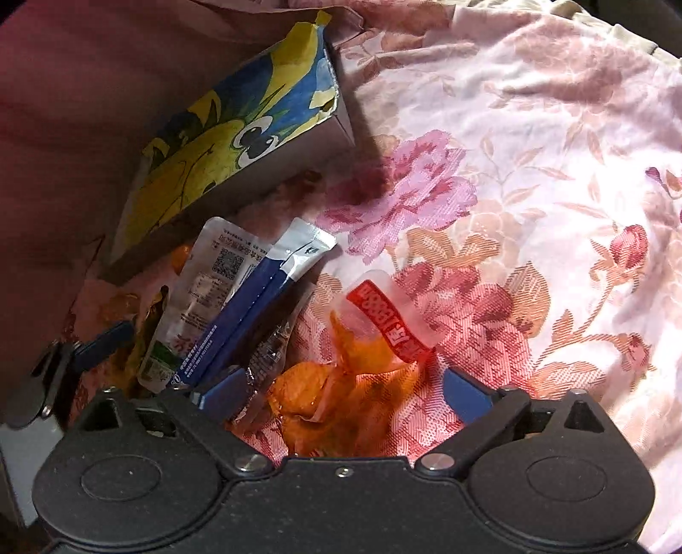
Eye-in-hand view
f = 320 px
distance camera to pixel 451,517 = 4.2 centimetres.
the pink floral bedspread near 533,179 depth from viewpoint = 17.8 centimetres.
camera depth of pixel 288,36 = 30.8 centimetres.
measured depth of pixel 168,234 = 27.6 centimetres.
